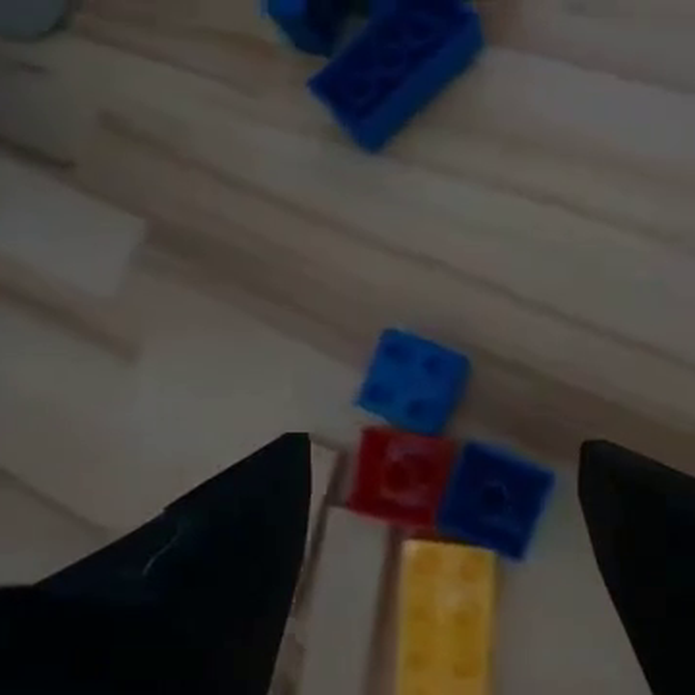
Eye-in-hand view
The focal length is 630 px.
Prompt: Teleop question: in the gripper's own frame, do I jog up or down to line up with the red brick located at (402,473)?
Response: down

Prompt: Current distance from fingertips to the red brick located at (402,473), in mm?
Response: 118 mm

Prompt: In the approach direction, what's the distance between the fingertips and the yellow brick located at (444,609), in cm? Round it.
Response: 8 cm

